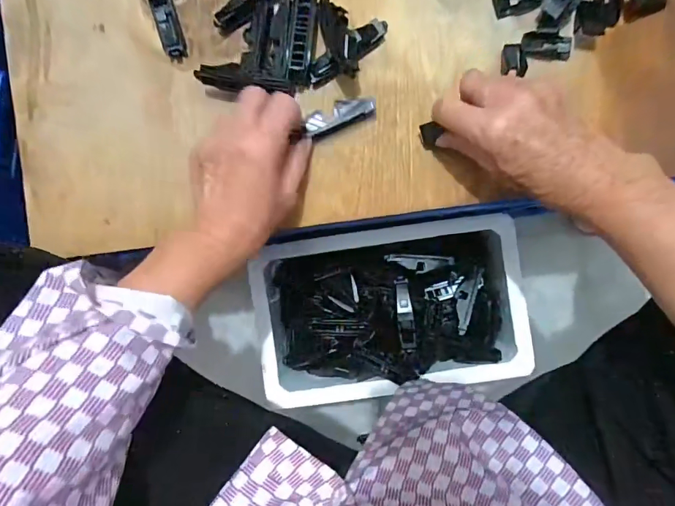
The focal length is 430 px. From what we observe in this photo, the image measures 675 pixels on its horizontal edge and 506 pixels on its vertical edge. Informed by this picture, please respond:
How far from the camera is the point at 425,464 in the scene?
31.1cm

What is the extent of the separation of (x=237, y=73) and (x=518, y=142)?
22.8 cm

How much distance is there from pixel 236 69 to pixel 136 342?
0.23m

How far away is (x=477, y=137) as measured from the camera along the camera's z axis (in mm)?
297

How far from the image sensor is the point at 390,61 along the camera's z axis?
1.217ft

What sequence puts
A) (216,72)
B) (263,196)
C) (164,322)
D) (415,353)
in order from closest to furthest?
(164,322) < (263,196) < (216,72) < (415,353)

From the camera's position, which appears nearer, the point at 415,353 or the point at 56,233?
the point at 56,233

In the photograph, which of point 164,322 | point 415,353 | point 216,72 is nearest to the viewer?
point 164,322

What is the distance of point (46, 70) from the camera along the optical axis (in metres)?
0.38

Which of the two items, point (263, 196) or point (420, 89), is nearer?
point (263, 196)

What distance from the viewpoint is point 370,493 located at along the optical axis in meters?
0.30

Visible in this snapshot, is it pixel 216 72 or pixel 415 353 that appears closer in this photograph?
pixel 216 72

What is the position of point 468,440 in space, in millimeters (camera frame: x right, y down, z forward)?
(103, 148, 333)

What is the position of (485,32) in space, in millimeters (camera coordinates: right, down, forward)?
(128, -190, 366)

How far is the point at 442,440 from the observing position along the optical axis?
0.32 m

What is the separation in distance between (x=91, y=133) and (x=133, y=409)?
0.813ft

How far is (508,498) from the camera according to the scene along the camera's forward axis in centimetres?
30.6

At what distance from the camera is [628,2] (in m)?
0.35

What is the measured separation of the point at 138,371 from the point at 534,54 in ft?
1.28

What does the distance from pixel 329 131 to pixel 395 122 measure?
0.190 ft

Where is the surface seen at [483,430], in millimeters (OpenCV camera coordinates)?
(116, 141, 336)

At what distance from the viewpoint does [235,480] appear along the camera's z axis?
0.31 meters

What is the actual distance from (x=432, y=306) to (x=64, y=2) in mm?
462
